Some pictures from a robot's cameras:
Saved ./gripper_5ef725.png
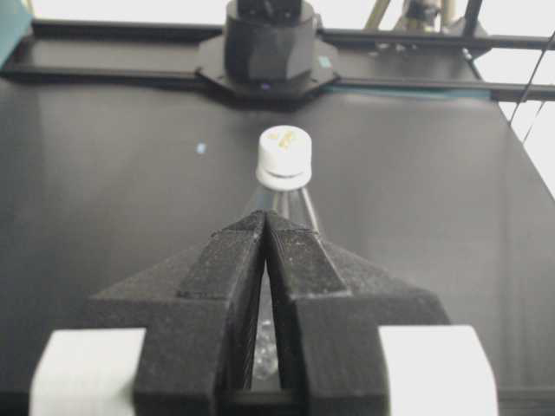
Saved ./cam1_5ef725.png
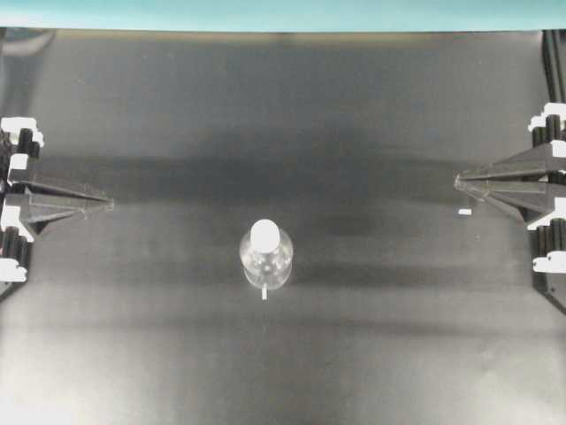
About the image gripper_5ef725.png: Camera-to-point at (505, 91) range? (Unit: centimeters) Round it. Approximately 75 cm.
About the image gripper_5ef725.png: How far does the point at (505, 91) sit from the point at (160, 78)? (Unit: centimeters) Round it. Approximately 47 cm.
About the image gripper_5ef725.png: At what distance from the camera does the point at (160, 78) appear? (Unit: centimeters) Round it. Approximately 77 cm.
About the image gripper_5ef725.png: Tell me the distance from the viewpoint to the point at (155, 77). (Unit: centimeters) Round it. Approximately 77 cm.
